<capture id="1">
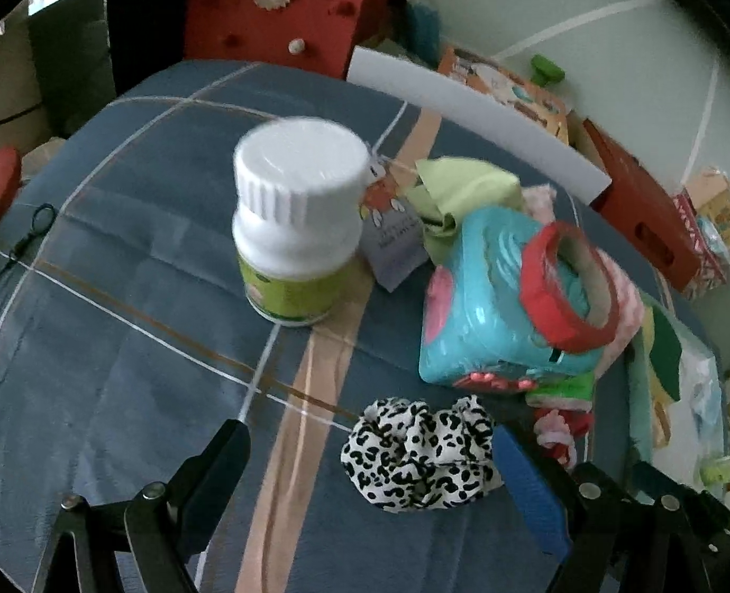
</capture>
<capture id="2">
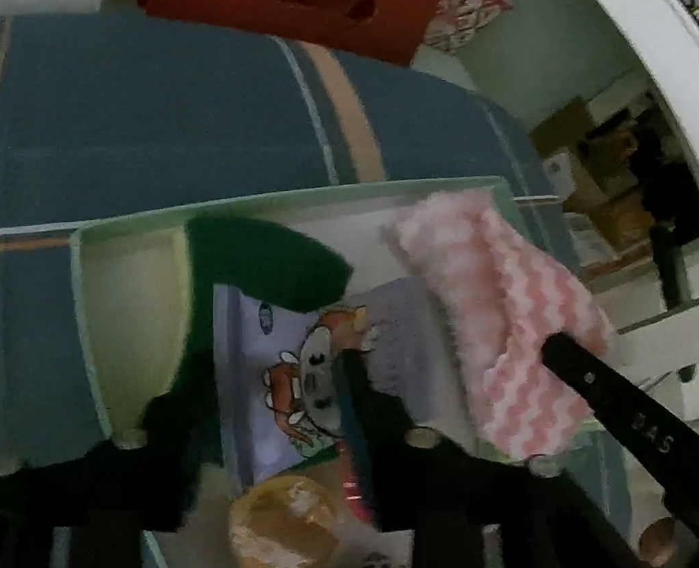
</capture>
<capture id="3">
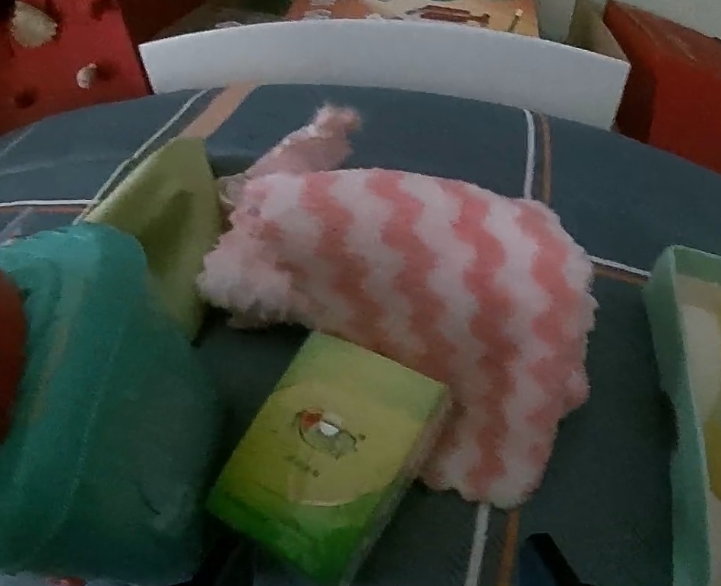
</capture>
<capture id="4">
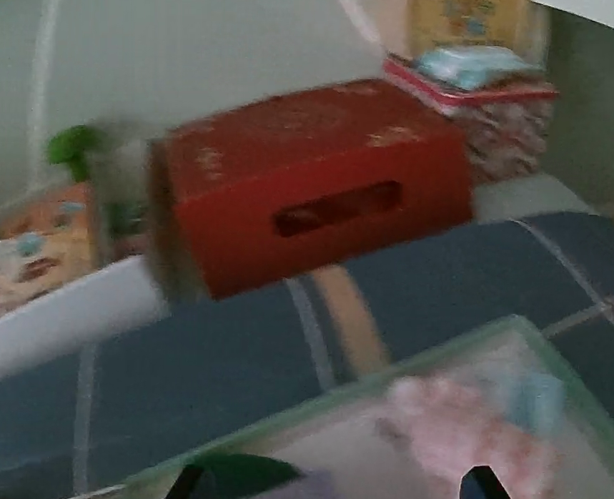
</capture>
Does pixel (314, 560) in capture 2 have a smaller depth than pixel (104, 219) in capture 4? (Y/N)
Y.
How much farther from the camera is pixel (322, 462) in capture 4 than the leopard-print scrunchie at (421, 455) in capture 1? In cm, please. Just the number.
11.7
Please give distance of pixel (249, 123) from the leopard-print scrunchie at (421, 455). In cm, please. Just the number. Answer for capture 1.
29.2
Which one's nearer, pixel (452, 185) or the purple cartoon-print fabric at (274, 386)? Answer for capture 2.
purple cartoon-print fabric at (274, 386)
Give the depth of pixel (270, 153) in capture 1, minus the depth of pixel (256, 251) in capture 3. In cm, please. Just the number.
-4.2
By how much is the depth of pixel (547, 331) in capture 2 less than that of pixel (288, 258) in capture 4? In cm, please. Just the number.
28.6
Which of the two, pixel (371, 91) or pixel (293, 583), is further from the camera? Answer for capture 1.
pixel (371, 91)
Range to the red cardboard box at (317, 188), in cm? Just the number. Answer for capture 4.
47.5
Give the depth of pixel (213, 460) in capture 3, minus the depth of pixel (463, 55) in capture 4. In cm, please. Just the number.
-37.3
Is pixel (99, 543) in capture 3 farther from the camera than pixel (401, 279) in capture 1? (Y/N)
N.
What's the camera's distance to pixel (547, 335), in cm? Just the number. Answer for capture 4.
29.9
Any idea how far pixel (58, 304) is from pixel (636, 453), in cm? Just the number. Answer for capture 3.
17.5
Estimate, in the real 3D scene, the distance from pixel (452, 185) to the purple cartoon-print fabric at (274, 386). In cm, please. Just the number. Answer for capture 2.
20.2
